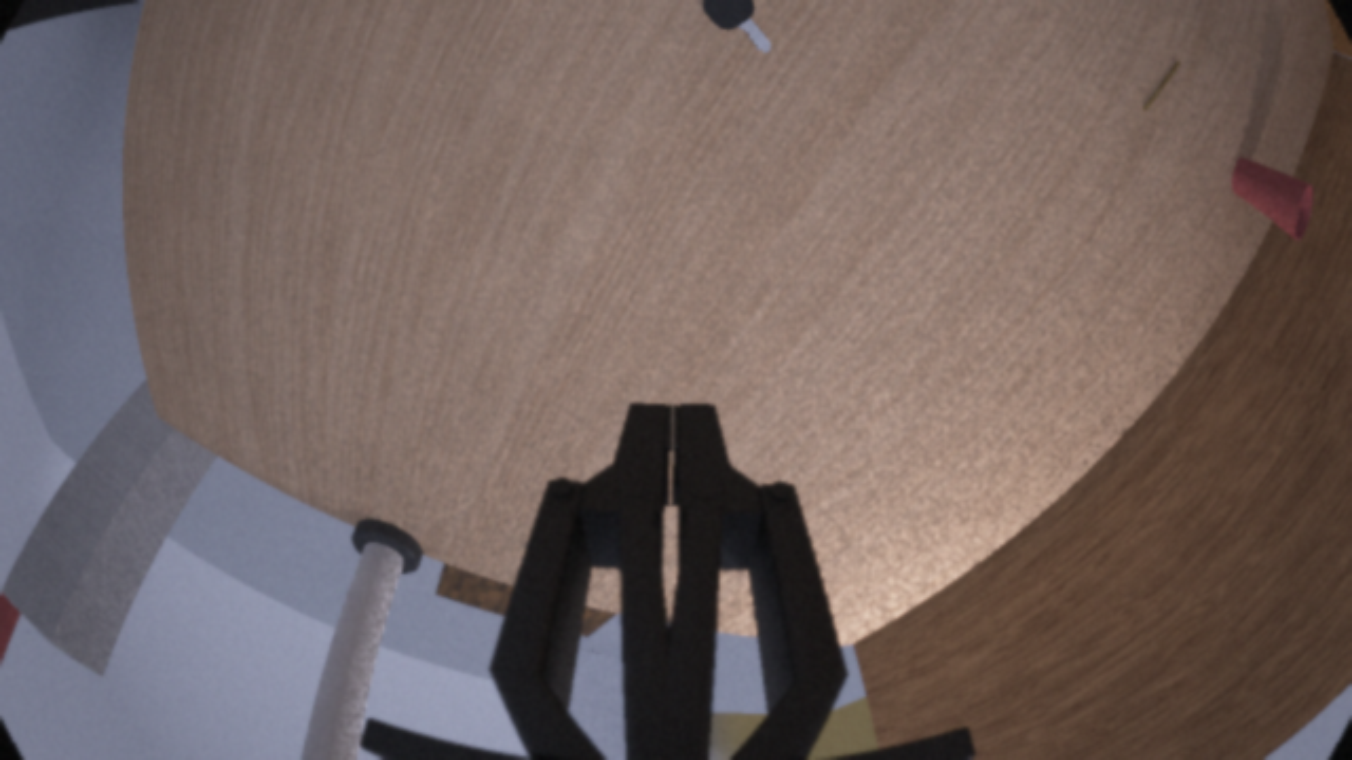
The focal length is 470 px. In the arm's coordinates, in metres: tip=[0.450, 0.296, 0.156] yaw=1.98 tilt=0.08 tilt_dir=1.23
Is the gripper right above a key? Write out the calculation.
Key: at (736, 17)
Where the gripper would land: (657, 220)
Gap right in the image ≈ 0.041 m
Gap up in the image ≈ 0.122 m
Image right, in the arm's axes = (cos(yaw), sin(yaw)) = (cos(1.98), sin(1.98)) = (-0.398, 0.917)
Image up, in the arm's axes = (-sin(yaw), cos(yaw)) = (-0.917, -0.398)
Move = gap right * image right + gap up * image up = 0.041 * (-0.398, 0.917) + 0.122 * (-0.917, -0.398) = (-0.128, -0.011) m
New position = tip + move = (0.450, 0.296) + (-0.128, -0.011) = (0.322, 0.285) m
Length of the move = sqrt((-0.128)^2 + (-0.011)^2) = 0.128 m
Lined up (within 0.02 m)? 0.128 >= 0.02, so no
